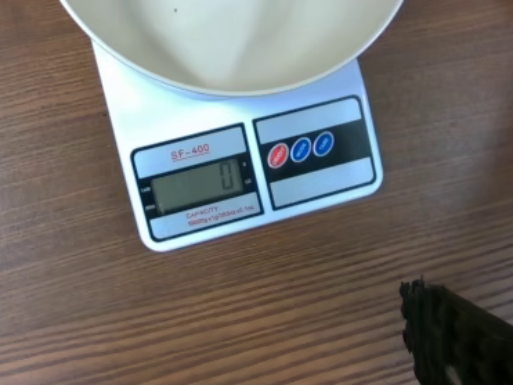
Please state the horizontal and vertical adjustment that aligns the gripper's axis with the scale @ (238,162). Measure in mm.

Move the gripper 19 mm right and 53 mm down.

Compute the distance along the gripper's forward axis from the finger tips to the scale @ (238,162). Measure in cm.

16.1 cm or so.

